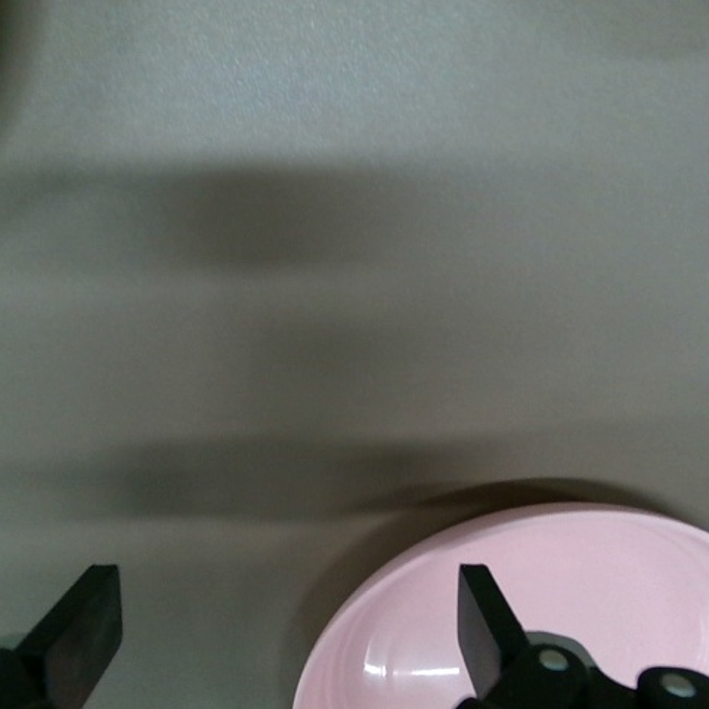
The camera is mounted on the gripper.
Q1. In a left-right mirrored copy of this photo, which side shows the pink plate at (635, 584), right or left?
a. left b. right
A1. a

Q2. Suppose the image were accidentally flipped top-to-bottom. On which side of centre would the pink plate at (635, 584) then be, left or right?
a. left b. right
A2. b

